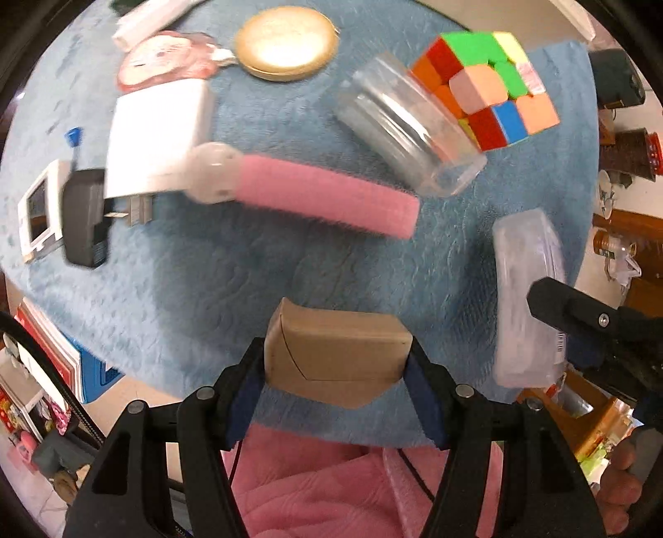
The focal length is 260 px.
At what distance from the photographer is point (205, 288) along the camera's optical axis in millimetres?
140

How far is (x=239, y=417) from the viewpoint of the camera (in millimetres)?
71

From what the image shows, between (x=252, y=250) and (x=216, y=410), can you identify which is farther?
(x=252, y=250)

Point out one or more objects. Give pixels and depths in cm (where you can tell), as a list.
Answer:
- gold oval compact (286, 42)
- black charger (85, 219)
- clear plastic tube (408, 128)
- multicoloured puzzle cube (485, 87): 7.1 cm
- translucent white end cap (214, 173): 10.3 cm
- round pink bottle (162, 60)

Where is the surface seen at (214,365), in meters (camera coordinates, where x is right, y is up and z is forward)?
(-0.081, -0.061, 0.155)

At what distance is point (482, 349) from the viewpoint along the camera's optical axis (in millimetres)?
175

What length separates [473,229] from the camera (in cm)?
14.7

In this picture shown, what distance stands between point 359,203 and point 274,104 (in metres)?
0.076

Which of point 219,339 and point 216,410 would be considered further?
point 219,339

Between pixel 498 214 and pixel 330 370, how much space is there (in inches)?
5.86

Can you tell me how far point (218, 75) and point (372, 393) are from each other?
0.192m

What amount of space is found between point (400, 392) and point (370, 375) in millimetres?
97

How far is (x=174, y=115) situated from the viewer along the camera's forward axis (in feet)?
0.287

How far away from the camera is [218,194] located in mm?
107

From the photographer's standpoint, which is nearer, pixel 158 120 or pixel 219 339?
pixel 158 120

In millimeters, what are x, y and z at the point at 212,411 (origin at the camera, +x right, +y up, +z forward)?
(-38, -43, 66)

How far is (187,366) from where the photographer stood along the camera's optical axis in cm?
15.3

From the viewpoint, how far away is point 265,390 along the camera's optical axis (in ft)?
0.537
